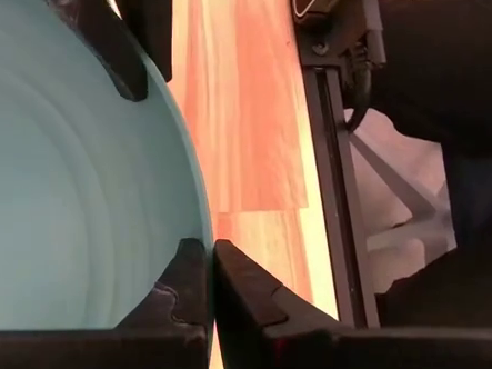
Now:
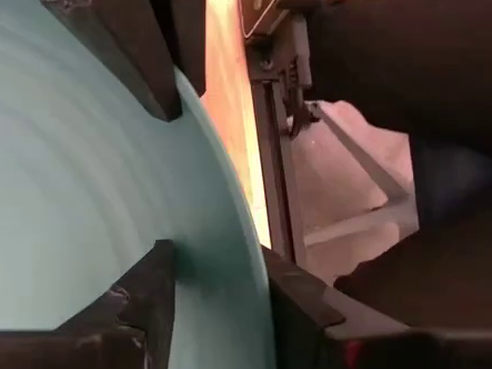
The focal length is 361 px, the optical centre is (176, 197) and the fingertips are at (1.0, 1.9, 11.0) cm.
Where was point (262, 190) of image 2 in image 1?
[318, 191]
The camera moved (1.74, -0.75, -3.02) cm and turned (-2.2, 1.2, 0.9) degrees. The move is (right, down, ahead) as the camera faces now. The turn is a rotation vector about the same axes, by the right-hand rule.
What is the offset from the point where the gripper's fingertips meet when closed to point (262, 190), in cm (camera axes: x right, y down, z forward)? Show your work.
Match in image 1: (318, 191)
Lens distortion: small
Corrected for the turn = (318, 191) rotated by (2.2, -1.2, -0.9) degrees = (309, 175)
Parallax in x = 309 - 262 = 47 px
Pixels from centre = 309 - 176 = 133 px
Depth = (focal length · move right - pixels from centre · move ahead) / parallax = (361 · 1.74 - 133 · (-3.02)) / 47 = (628.14 - (-401.66)) / 47 = 1029.8 / 47 = 21.9 cm
Right of the camera = (x - centre x) · depth / focal length = (262 - 176) · 21.9 / 361 = 5.2 cm
Down from the camera = (y - centre y) · depth / focal length = (190 - 197) · 21.9 / 361 = -0.4 cm
Offset = (right, down, depth) - fingertips = (5.2, -0.4, 21.9) - (1.0, 1.9, 11.0) = (4.2, -2.3, 10.9) cm
Would closing now pinch that exact spot? no
